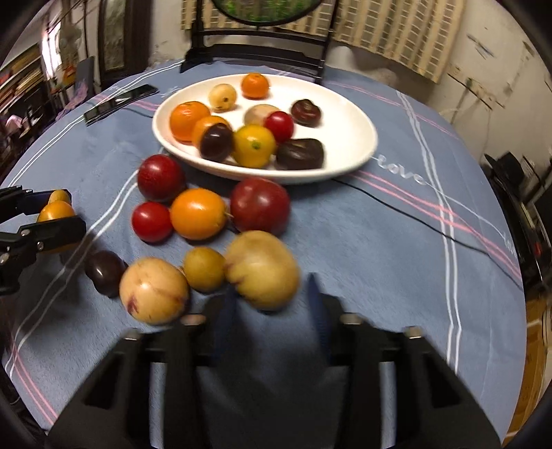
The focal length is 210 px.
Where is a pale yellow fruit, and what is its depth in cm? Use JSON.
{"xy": [261, 267], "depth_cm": 9.8}
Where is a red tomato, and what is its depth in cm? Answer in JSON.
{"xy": [278, 122], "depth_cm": 17.4}
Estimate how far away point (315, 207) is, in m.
0.168
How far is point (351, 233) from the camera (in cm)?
15.7
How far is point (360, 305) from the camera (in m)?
0.124
